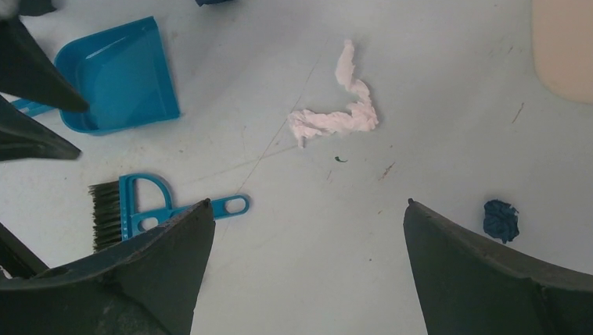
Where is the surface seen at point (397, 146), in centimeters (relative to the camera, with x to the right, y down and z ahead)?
(9.9, -2.1, 32.4)

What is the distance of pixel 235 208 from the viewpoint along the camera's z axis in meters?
0.330

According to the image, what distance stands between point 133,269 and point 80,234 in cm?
31.9

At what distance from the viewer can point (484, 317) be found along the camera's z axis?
78mm

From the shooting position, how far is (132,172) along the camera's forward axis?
35.3cm

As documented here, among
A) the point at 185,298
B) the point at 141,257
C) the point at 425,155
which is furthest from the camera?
the point at 425,155

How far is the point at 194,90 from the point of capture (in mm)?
368

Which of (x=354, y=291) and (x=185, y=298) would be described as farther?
(x=354, y=291)

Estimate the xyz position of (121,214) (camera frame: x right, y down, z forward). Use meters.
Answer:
(-0.172, 0.046, 0.338)

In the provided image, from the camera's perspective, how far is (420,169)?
0.316 meters

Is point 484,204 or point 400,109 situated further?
point 400,109

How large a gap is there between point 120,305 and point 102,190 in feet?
1.040

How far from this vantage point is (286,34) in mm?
370

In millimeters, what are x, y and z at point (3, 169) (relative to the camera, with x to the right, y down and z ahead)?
(-314, 3, 373)

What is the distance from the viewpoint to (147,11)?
1.318 feet

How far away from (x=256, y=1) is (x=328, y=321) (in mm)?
345

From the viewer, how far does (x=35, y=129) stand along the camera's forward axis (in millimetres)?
226

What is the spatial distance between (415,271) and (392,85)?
0.251m

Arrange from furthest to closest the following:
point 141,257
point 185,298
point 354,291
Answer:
point 354,291
point 185,298
point 141,257

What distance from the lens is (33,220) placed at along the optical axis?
354 mm

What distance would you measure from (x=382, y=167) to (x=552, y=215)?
15.7cm

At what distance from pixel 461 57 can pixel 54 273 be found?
14.62 inches

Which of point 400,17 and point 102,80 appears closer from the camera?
point 400,17
